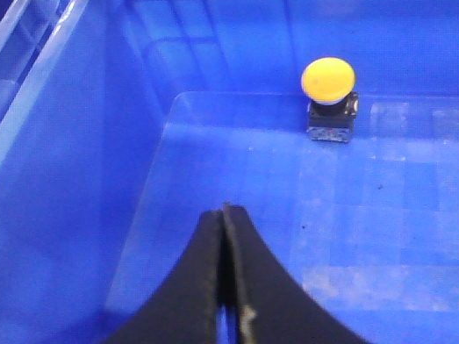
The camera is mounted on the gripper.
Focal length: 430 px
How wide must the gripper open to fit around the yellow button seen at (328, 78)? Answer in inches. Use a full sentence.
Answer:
Measured across, the yellow button seen at (328, 78) comes to 1.4in.
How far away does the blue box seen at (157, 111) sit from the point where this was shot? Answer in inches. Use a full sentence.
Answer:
The depth of the blue box seen at (157, 111) is 15.7in.
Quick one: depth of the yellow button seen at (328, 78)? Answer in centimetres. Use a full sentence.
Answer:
The depth of the yellow button seen at (328, 78) is 30.7cm.
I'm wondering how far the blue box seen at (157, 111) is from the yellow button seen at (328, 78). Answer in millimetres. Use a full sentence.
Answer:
A string stretched from the yellow button seen at (328, 78) to the blue box seen at (157, 111) would measure 166mm.
